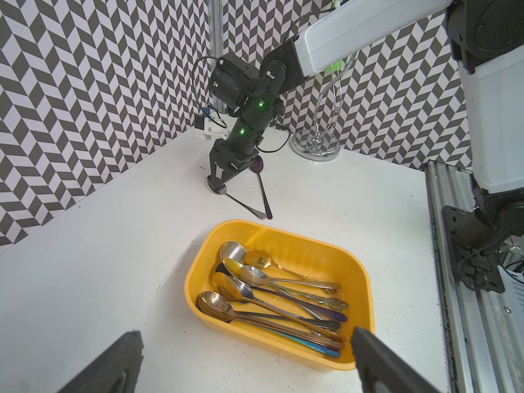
<question>how far sideways is the storage box @ column 318, row 259 from the tool tip
(A) right by 141 millimetres (B) left by 141 millimetres</question>
<answer>(A) right by 141 millimetres</answer>
<question>How long is a straight line from the fingertips to the spoon @ column 234, row 290?
(A) 247 millimetres (B) 448 millimetres (C) 136 millimetres (D) 75 millimetres</question>
<answer>(A) 247 millimetres</answer>
<question>Going 120 millimetres along the direction the fingers point: short of the storage box @ column 318, row 259 still?
(A) No (B) Yes</question>
<answer>(B) Yes</answer>
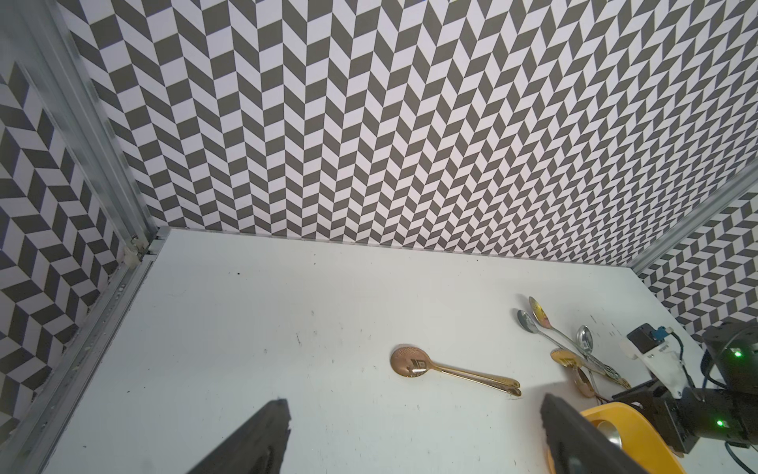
<question>how far sideways is the shiny spoon @ column 411, row 362 from the tool tip
(A) left by 23 millimetres (B) right by 23 millimetres</question>
<answer>(B) right by 23 millimetres</answer>
<question>Going 160 millimetres along the direction the fingers point: short of the shiny spoon @ column 411, row 362 still?
(A) No (B) Yes</question>
<answer>(B) Yes</answer>
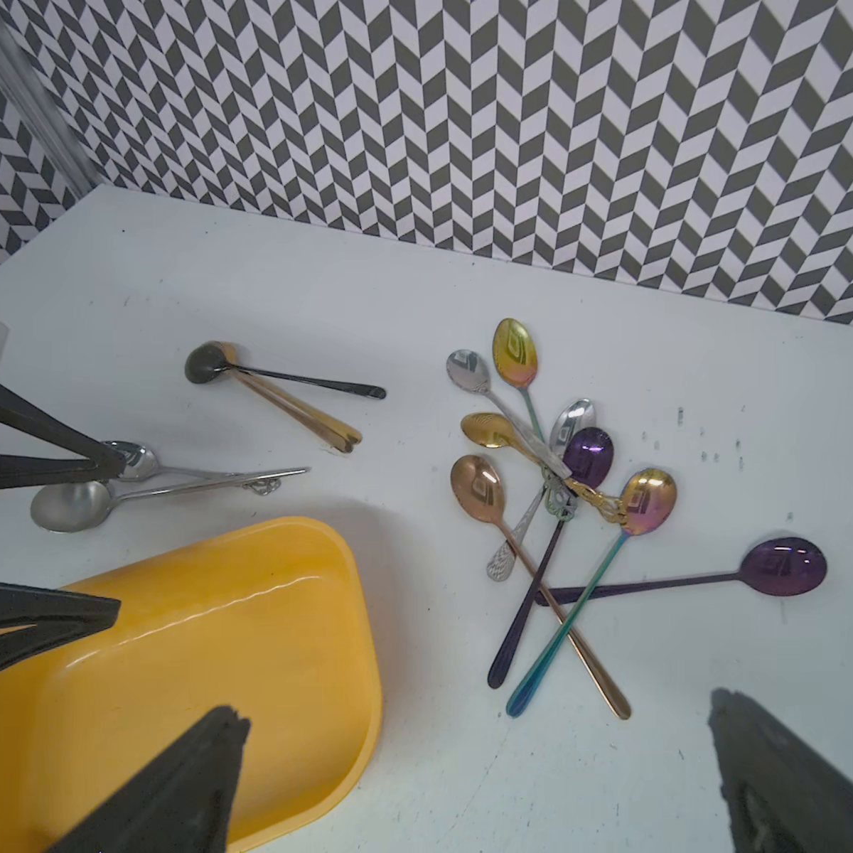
<question>how far sideways is the dark purple spoon @ column 591, row 446 from the tool tip
(A) left by 120 millimetres (B) right by 120 millimetres</question>
<answer>(B) right by 120 millimetres</answer>
<question>Going 590 millimetres along the direction the fingers point: short of the dark purple spoon @ column 591, row 446 still?
(A) Yes (B) No</question>
<answer>(B) No</answer>
